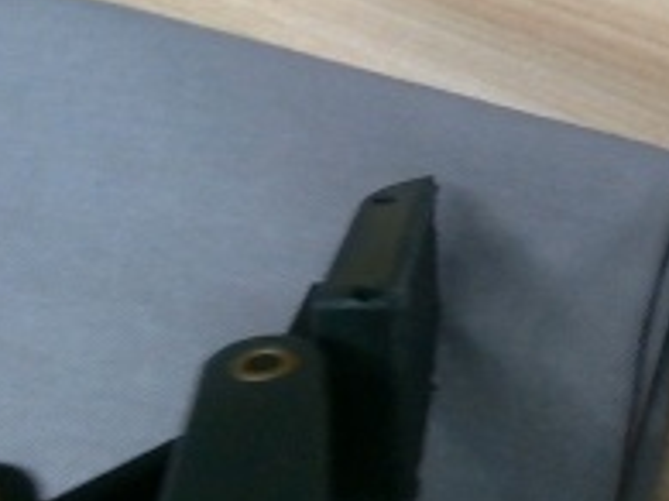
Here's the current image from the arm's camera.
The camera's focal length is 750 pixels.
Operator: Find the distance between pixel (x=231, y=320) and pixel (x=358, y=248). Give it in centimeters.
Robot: 2.8
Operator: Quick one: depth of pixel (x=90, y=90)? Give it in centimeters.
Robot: 14.1
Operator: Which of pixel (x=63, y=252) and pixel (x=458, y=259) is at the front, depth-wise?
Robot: pixel (x=458, y=259)
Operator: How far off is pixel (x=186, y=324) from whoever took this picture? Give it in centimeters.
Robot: 11.2
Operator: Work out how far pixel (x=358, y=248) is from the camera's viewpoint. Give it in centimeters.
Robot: 8.1
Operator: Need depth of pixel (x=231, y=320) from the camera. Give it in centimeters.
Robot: 10.3
